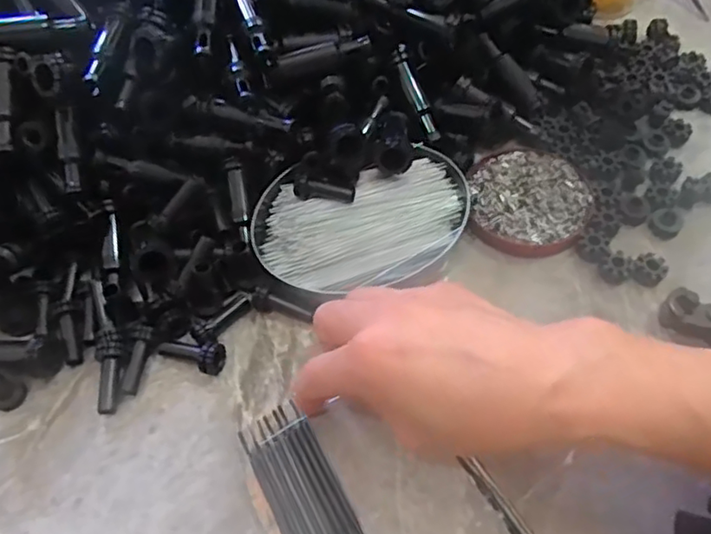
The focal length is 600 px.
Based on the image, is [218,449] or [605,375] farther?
[218,449]

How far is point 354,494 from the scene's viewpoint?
305mm

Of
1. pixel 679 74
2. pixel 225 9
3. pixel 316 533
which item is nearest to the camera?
pixel 316 533

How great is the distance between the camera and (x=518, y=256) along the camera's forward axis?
1.246 ft

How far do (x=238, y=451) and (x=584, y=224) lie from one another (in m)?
0.248

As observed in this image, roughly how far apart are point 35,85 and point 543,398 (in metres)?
0.330

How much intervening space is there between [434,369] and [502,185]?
0.606 ft

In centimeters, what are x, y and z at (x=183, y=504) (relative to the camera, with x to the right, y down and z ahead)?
(-8.8, 12.1, 30.8)

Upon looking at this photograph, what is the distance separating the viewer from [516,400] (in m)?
0.240

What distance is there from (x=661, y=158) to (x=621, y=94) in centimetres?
5.3

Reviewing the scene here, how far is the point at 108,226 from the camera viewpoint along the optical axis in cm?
37.5

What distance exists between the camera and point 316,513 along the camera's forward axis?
30.2cm

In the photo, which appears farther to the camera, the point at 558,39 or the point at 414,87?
the point at 558,39

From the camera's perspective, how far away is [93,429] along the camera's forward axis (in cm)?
32.9

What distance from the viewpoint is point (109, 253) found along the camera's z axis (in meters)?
0.371

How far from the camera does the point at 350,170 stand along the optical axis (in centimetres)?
37.6

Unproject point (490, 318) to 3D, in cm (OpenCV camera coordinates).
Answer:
(6.0, 2.3, 27.0)

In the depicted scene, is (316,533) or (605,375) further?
(316,533)

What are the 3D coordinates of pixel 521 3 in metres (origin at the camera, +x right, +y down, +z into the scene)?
(0.114, -0.182, 0.416)

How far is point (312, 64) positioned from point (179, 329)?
0.591ft

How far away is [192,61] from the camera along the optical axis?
36.3 centimetres

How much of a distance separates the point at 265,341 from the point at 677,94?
33.7 centimetres

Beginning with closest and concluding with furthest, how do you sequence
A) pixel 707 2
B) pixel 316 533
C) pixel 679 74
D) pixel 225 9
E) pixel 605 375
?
pixel 605 375 < pixel 316 533 < pixel 225 9 < pixel 679 74 < pixel 707 2
